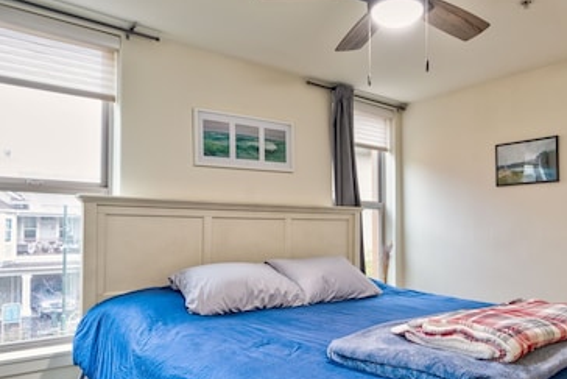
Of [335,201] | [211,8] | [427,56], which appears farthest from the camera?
[335,201]

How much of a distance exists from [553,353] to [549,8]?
193cm

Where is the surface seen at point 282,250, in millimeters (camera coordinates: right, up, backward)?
(7, -449, -3191)

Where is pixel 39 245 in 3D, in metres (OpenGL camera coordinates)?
(-1.34, -0.33, -2.63)

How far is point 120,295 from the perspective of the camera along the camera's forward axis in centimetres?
252

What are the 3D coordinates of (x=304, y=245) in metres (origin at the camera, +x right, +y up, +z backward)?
(0.17, -0.43, -3.30)

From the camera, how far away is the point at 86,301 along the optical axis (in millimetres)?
2491

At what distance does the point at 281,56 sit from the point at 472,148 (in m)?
1.75

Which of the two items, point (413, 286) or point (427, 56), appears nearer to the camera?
point (427, 56)

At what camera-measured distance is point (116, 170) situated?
2.81 m

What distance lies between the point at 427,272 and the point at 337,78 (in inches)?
74.0

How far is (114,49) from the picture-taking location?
281 centimetres

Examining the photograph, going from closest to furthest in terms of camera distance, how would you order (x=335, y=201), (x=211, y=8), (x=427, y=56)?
(x=211, y=8), (x=427, y=56), (x=335, y=201)

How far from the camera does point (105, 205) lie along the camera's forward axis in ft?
8.61

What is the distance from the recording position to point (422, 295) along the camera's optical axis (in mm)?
2730

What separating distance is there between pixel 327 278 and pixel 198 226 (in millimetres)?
904

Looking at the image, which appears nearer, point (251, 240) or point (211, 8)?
point (211, 8)

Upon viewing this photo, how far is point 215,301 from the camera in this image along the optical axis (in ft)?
7.07

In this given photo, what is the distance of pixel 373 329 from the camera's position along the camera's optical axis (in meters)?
1.54

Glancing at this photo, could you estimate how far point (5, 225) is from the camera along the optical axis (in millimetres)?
2546

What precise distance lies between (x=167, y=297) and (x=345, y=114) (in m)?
2.08

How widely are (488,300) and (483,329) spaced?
2445mm

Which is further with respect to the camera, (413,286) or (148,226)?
(413,286)
